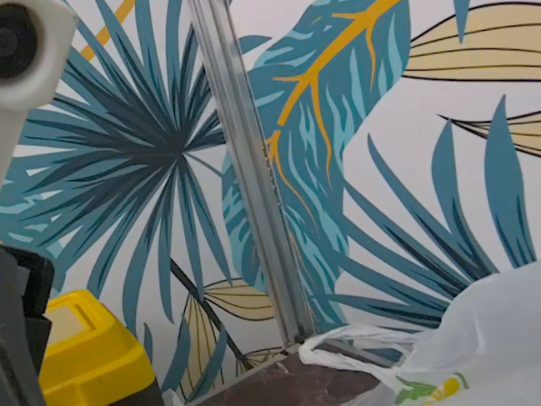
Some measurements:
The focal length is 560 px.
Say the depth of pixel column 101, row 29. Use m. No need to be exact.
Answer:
0.66 m
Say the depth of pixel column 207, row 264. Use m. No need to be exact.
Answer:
0.76 m
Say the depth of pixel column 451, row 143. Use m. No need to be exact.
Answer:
0.58 m
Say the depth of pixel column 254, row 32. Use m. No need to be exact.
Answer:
0.71 m
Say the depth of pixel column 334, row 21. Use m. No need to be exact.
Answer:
0.62 m
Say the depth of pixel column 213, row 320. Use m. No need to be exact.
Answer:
0.77 m
